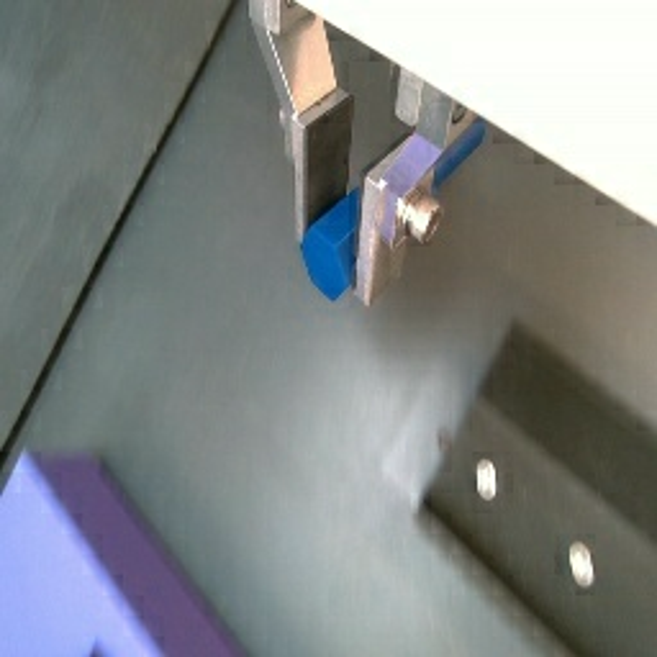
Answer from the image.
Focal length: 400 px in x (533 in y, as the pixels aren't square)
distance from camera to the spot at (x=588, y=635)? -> 19.2 cm.
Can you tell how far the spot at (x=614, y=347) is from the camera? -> 21.2 cm from the camera.
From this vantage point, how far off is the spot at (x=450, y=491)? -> Roughly 21.9 cm.
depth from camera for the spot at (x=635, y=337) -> It's 21.0 cm away.
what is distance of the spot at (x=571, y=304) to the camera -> 22.1 cm.
